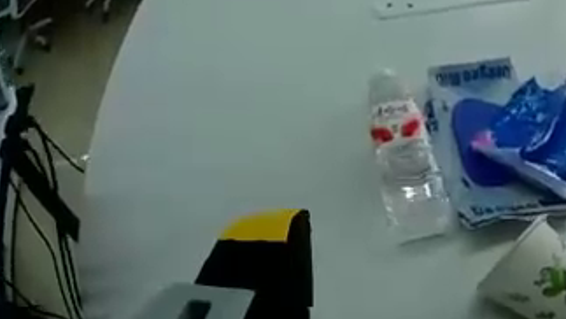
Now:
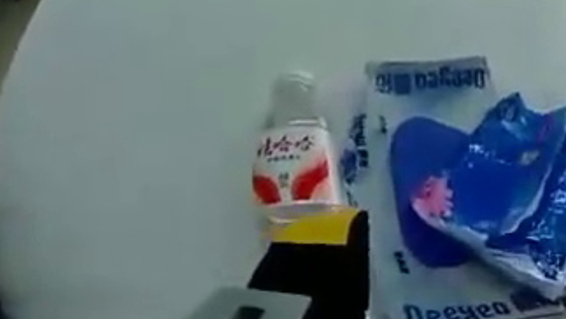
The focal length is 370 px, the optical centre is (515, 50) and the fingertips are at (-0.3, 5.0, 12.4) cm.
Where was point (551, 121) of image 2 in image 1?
[556, 93]
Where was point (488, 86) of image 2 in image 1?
[512, 77]
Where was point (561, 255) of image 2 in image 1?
out of view
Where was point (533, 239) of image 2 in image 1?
[549, 162]
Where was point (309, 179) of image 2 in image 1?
[411, 127]
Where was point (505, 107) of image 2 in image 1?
[525, 87]
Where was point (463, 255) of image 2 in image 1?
[505, 177]
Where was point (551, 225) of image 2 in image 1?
[561, 155]
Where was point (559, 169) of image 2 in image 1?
[564, 120]
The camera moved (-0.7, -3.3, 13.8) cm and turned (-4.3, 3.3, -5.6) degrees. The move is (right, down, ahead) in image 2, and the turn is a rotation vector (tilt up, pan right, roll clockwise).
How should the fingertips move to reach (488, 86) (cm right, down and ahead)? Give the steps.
Match in image 1: (512, 77)
Lens distortion: small
Corrected for the turn = (512, 77) rotated by (4.3, -3.3, 5.6) degrees = (489, 48)
Parallax in y = 48 - 86 = -38 px
Pixels from centre = 48 - 50 = -2 px
Depth = (focal length * move down - pixels from centre * move ahead) / parallax = (370 * (-3.3) - (-2) * 13.8) / (-38) = (-1221 - (-27.6)) / (-38) = -1193.4 / (-38) = 31.4 cm
Right of the camera = (x - centre x) * depth / focal length = (488 - 515) * 31.4 / 370 = -2.3 cm
Down from the camera = (y - centre y) * depth / focal length = (86 - 50) * 31.4 / 370 = 3.1 cm
From the fingertips = (right, down, depth) - fingertips = (-2.3, 3.1, 31.4) - (-0.3, 5.0, 12.4) = (-2.0, -1.9, 19.0) cm
Would closing now pinch that exact spot? no
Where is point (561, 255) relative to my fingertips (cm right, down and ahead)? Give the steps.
Match in image 1: out of view, so can't triangulate
Depth ≈ 19.2 cm
Right of the camera ≈ 2.7 cm
Down from the camera ≈ 12.0 cm
From the fingertips = (right, down, depth) - fingertips = (2.7, 12.0, 19.2) - (-0.3, 5.0, 12.4) = (3.0, 7.0, 6.8) cm
Would closing now pinch that exact spot? no
